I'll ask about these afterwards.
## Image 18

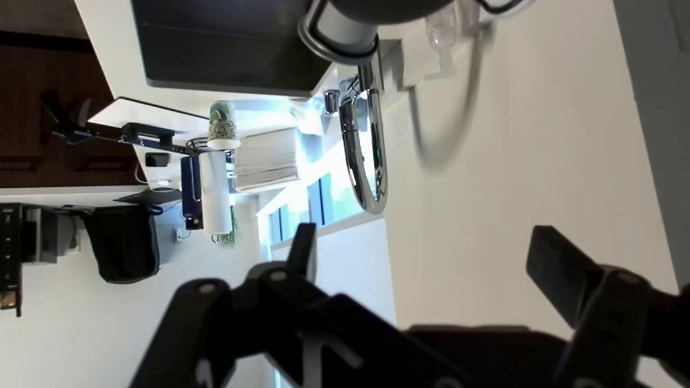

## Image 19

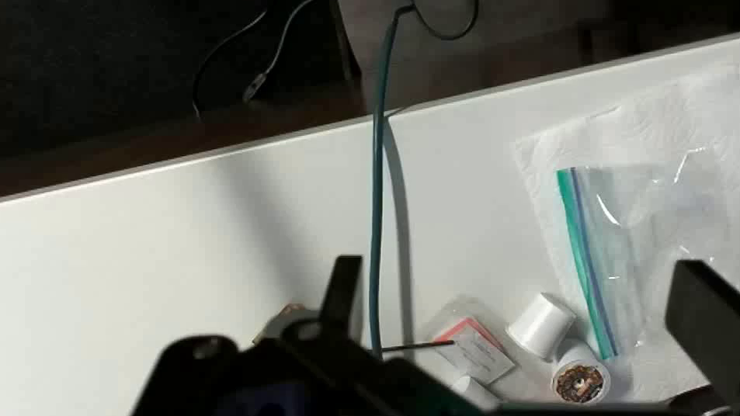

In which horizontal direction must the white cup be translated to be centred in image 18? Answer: Right.
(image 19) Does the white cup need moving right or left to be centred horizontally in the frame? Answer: Left.
